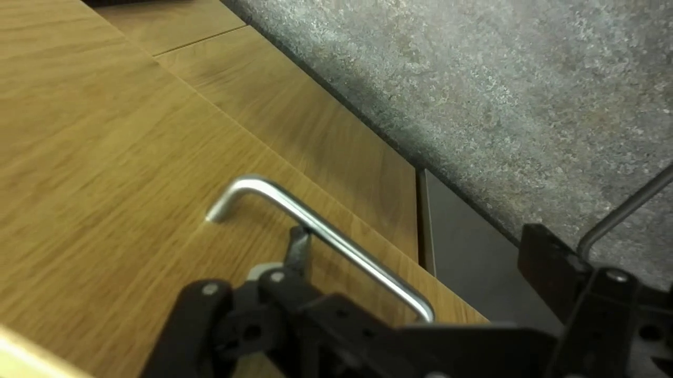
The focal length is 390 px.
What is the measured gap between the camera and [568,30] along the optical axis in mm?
720

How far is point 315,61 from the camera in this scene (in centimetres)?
81.8

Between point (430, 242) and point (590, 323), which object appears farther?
point (430, 242)

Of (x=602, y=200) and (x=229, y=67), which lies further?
(x=602, y=200)

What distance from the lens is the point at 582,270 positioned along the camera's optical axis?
0.125 meters

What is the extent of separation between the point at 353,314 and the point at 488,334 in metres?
0.033

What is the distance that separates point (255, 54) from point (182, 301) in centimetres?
65.0

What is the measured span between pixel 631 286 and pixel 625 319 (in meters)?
0.028

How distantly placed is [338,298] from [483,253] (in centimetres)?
69.5

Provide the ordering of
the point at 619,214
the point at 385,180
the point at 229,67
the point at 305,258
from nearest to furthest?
1. the point at 305,258
2. the point at 229,67
3. the point at 385,180
4. the point at 619,214

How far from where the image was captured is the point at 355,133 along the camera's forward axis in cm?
77.0

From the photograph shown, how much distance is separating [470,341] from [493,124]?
2.664ft

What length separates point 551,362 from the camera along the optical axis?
0.243ft

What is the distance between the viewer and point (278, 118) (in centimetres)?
58.0

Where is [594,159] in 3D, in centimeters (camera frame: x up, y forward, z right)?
(6.4, 83.0, 55.1)

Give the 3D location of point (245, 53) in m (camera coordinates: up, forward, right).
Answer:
(0.233, 0.660, -0.159)

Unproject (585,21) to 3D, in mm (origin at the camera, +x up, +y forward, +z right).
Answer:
(310, 713, 457)

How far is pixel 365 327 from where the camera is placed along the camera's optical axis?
0.087m

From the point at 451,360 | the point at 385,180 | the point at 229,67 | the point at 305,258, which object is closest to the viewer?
the point at 451,360

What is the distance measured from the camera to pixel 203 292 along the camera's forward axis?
0.346ft

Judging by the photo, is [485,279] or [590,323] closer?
[590,323]

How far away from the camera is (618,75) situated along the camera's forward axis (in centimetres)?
74.8

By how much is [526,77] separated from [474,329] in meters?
0.798
